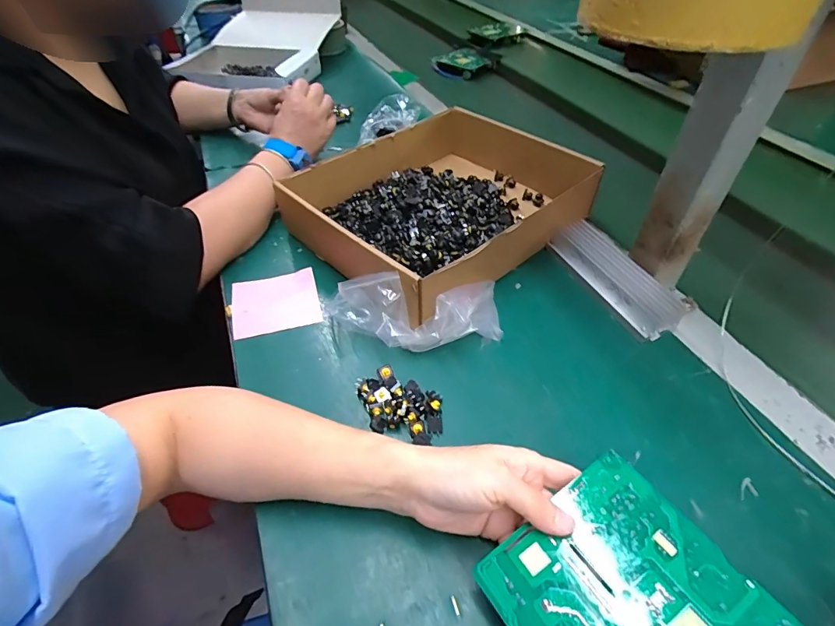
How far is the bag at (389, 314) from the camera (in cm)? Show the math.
Edges: (323, 307), (500, 323)
True span ≈ 16.4 cm
Span in the image = √((500 - 323)² + (323 - 307)²) = 178 px
Focal length ≈ 440 px
Distance from the camera = focal length · true span / span in the image = 440 · 16.4 / 178 = 40.5 cm
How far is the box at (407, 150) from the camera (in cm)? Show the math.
Edges: (275, 199), (602, 166)
True span ≈ 39.8 cm
Span in the image = √((602 - 275)² + (199 - 166)²) = 329 px
Distance from the camera = focal length · true span / span in the image = 440 · 39.8 / 329 = 53.2 cm
